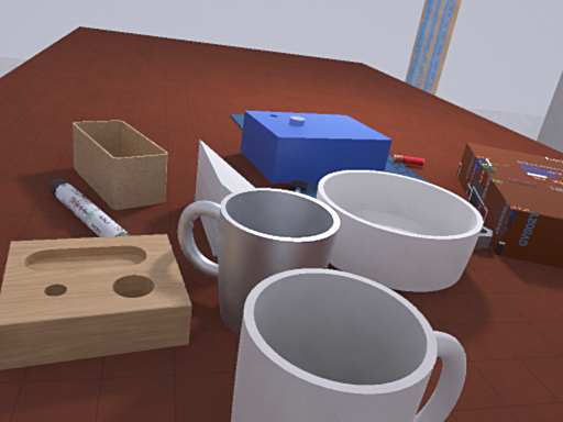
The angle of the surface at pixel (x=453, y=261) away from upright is 3°.
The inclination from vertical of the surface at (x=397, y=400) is 0°.
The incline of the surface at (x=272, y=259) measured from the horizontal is 87°.
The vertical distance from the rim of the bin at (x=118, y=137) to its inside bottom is 4.7 cm.
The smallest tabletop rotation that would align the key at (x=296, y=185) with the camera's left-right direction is 81°.
